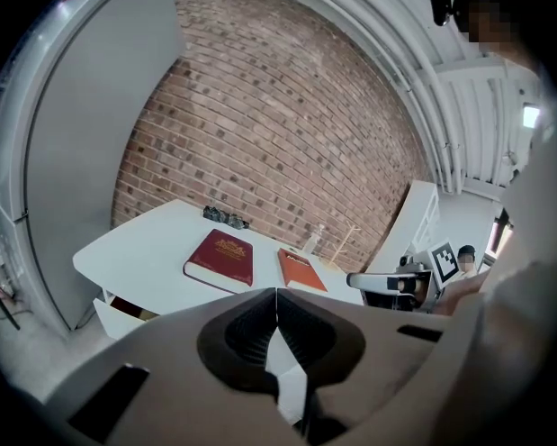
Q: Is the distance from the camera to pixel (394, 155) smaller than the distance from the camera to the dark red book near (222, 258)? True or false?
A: False
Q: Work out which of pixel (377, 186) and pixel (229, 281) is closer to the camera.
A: Pixel (229, 281) sits closer.
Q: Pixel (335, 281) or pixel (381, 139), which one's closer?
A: Pixel (335, 281) is closer.
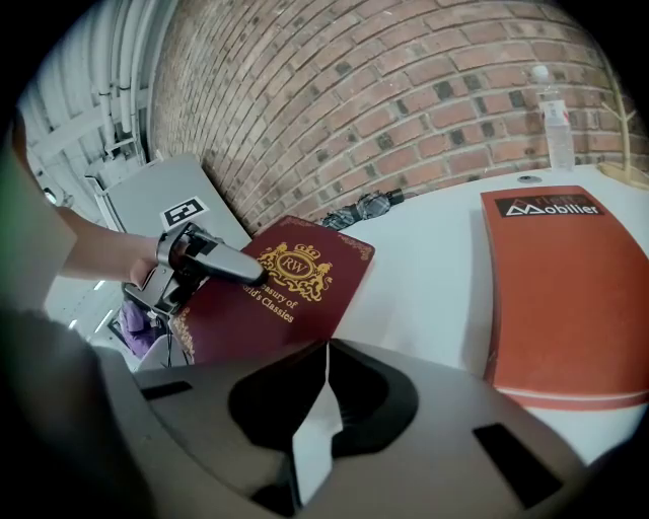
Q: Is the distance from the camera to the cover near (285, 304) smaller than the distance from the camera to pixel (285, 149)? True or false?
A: True
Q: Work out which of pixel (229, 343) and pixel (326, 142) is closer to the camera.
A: Pixel (229, 343) sits closer.
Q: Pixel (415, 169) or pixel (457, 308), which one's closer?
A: Pixel (457, 308) is closer.
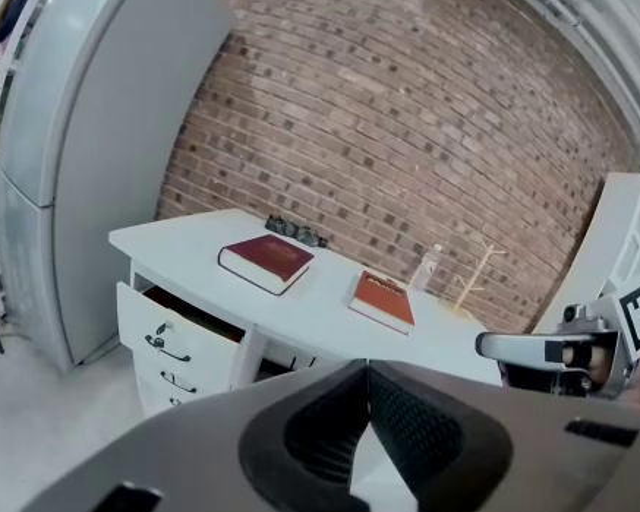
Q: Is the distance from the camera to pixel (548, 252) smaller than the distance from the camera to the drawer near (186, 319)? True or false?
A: False
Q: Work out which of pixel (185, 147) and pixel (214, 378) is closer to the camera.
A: Pixel (214, 378) sits closer.
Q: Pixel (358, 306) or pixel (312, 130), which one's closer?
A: Pixel (358, 306) is closer.
